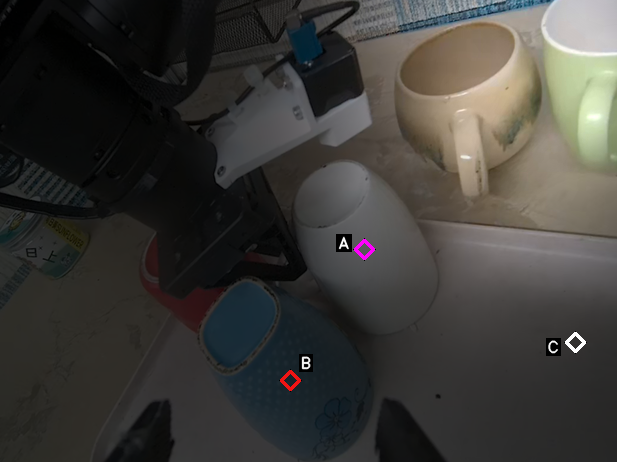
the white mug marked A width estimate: 7 cm
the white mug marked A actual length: 12 cm
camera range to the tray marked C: 23 cm
